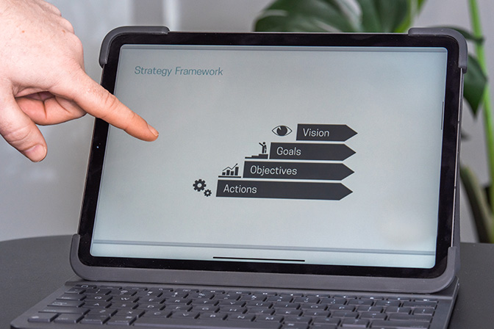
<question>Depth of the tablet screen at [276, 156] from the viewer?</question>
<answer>Approx. 56.8 cm</answer>
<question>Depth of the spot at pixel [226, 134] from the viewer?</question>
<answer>Approx. 57.5 cm</answer>
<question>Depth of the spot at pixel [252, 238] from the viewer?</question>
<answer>Approx. 55.4 cm</answer>
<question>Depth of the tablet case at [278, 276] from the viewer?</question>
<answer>Approx. 53.4 cm</answer>
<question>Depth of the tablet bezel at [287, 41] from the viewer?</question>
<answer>Approx. 58.5 cm</answer>
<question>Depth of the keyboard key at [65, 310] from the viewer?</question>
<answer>Approx. 49.1 cm</answer>
